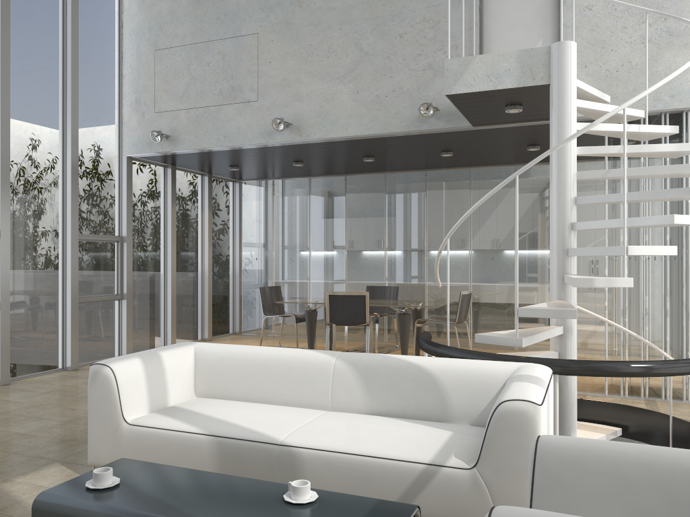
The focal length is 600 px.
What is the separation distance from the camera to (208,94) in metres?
7.42

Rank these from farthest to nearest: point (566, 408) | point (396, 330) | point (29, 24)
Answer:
point (396, 330)
point (29, 24)
point (566, 408)

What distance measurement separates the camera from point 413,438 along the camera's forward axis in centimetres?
309

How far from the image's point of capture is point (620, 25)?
223 inches

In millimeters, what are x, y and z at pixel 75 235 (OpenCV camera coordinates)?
(-3208, -277, 7122)

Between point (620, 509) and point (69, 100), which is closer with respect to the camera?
point (620, 509)

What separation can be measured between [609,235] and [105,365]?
15.9ft

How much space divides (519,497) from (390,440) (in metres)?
0.70

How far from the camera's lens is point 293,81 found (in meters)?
6.97

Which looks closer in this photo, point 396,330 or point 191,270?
point 396,330

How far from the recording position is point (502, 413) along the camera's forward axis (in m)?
2.64

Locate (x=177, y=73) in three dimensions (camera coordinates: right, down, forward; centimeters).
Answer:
(-213, -236, 760)

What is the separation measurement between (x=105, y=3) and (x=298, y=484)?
7415mm

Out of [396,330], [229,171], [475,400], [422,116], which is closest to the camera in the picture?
[475,400]

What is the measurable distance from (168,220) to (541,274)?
5.47 meters

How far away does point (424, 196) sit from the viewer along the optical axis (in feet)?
30.1

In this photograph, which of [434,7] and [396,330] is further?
[396,330]

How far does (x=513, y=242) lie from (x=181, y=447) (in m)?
6.46

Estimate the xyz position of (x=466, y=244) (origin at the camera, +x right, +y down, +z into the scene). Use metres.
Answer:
(1.83, -0.22, 8.98)

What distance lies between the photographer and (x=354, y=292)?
23.8 ft

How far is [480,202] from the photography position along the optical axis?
161 inches

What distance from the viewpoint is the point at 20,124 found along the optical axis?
6563mm

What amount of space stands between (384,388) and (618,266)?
340 cm
